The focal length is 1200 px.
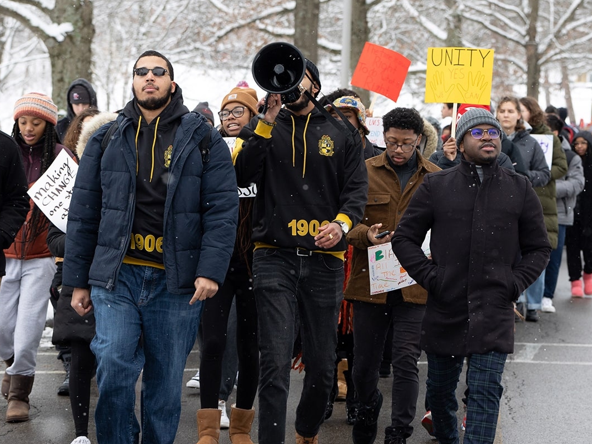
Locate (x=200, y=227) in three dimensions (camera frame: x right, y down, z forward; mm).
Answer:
(-442, 23, 5553)

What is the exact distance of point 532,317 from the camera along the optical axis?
11.8 m

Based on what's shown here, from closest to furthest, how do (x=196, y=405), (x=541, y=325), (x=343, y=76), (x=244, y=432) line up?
1. (x=244, y=432)
2. (x=196, y=405)
3. (x=541, y=325)
4. (x=343, y=76)

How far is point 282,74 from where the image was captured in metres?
5.89

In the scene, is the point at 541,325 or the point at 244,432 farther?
the point at 541,325

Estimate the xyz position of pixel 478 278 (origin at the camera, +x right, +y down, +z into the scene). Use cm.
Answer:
(86, 27, 567)

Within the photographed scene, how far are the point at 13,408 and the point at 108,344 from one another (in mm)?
2061

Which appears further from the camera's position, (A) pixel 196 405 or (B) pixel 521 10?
(B) pixel 521 10

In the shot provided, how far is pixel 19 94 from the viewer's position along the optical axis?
55.6 meters

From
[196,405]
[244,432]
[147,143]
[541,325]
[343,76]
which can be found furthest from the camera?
[343,76]

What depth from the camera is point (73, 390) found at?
6.28 metres

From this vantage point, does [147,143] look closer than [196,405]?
Yes

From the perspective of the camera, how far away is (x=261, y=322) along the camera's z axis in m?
5.88

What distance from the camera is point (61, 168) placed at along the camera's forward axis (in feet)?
22.7

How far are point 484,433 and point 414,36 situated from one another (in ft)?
105

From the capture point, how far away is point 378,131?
9.89m

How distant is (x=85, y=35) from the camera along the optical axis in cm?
1677

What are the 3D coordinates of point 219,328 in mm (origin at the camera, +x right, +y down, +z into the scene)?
(-410, 570, 6411)

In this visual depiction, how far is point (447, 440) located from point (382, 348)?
712 mm

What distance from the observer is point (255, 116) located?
6234 millimetres

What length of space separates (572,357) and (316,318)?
4.56 m

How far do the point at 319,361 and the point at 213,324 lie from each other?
71cm

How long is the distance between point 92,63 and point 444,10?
15.3 metres
